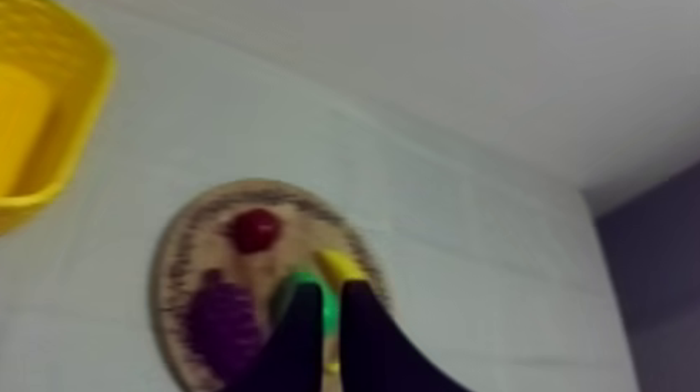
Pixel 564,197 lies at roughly 132 cm from the camera.
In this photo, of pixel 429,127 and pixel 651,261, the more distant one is pixel 651,261.
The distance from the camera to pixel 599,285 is 124 cm.
